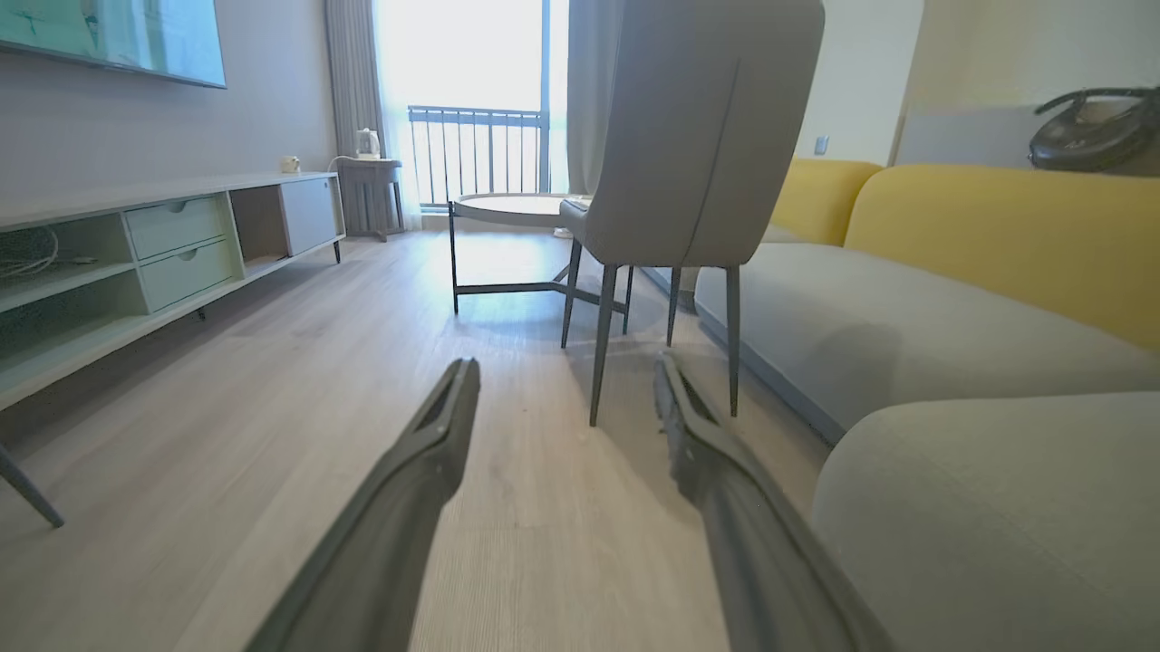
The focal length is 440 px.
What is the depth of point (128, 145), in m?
1.505
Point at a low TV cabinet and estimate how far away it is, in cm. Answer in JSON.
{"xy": [135, 263], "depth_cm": 117.6}
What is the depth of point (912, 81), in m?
1.985
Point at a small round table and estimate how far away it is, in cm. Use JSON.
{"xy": [508, 208], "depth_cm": 151.2}
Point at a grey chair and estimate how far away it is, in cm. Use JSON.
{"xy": [690, 135], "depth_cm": 86.5}
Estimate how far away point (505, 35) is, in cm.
352.1
